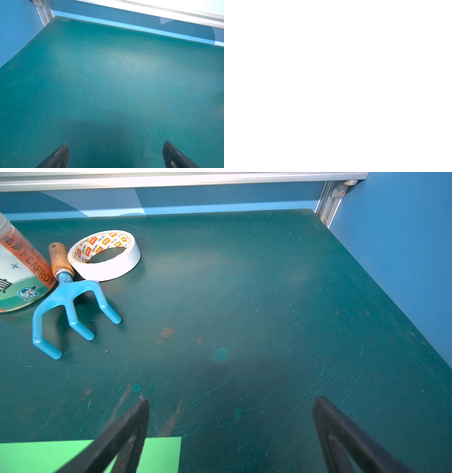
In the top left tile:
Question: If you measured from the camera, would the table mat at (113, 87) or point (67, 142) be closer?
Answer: Point (67, 142), by the look of it.

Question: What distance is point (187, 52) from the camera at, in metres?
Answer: Approximately 0.311 m.

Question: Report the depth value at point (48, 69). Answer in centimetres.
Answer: I'd say 21.8 cm.

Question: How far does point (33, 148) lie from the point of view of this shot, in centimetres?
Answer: The camera is 13.3 cm from point (33, 148).

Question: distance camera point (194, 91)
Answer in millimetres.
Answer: The depth is 217 mm.

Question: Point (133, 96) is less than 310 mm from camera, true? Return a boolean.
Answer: True

